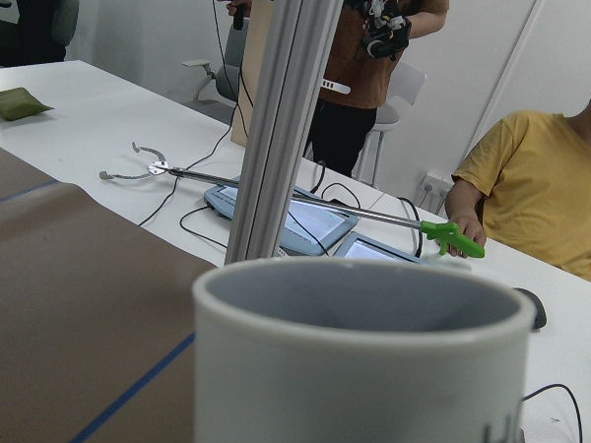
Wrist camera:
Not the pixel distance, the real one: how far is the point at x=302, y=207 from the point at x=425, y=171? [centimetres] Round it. About 160 cm.
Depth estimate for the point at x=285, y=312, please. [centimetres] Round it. About 16 cm.
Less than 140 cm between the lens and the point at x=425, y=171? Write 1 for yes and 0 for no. 0
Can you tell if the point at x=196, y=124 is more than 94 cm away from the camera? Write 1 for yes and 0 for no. 1
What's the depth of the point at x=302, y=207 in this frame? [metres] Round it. About 1.03 m.
